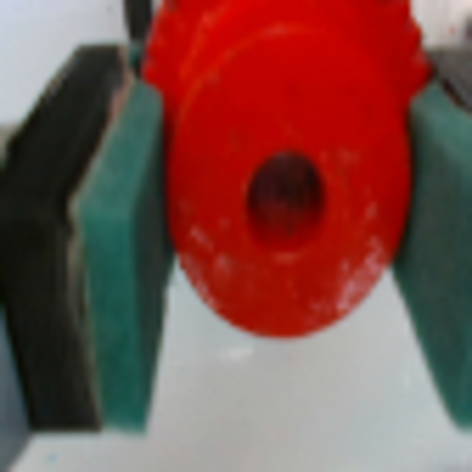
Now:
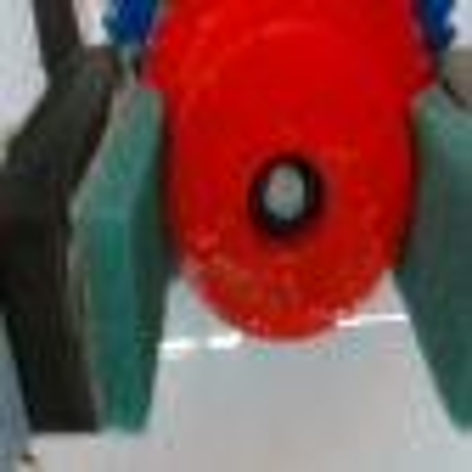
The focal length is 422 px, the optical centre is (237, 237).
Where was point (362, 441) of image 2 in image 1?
[389, 451]
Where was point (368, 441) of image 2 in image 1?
[395, 451]
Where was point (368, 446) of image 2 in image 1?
[394, 457]
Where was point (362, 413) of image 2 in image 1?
[390, 424]
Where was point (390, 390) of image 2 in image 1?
[418, 401]
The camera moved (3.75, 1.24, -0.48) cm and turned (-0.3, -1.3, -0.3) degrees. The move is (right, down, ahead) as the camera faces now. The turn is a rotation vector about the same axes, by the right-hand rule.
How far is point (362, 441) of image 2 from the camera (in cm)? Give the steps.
Same point in image 1: (389, 451)
Lens distortion: too large to triangulate
Depth ≈ 39.4 cm
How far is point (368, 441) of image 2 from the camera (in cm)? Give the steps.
Same point in image 1: (395, 451)
Lens distortion: too large to triangulate
Depth ≈ 39.4 cm
